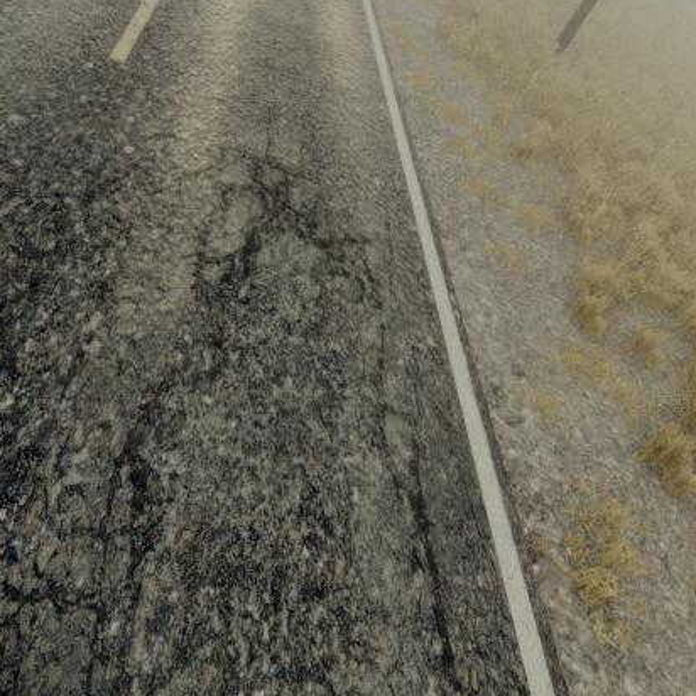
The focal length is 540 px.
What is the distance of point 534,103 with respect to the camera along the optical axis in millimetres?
9565

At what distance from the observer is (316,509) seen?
3359 mm

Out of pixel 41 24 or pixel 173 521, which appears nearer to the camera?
pixel 173 521

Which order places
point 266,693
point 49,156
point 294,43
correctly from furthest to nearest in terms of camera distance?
point 294,43 → point 49,156 → point 266,693

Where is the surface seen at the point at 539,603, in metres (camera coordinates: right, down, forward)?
(1.19, 1.61, 3.71)

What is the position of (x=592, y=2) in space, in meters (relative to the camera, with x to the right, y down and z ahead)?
(5.38, -7.71, 12.08)

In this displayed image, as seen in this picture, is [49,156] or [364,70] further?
[364,70]

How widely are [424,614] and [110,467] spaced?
1.97 meters

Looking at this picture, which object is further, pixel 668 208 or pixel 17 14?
pixel 668 208

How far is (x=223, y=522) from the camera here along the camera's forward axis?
307 centimetres

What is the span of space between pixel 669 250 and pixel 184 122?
6499mm

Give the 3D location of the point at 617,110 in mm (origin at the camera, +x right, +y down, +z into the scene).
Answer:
(5279, -4740, 10974)

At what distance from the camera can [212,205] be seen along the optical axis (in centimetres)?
473

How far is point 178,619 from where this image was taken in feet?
8.84

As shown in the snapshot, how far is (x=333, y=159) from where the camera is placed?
19.9 feet

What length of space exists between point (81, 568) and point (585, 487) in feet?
11.9

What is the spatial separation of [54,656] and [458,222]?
18.6ft

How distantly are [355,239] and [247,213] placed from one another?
1.09 metres

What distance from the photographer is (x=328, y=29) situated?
8.69m

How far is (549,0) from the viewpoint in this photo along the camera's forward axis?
15355 mm

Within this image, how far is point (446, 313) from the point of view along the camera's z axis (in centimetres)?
511

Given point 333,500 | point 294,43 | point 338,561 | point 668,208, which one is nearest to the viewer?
point 338,561

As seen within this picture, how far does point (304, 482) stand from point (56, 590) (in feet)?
4.80
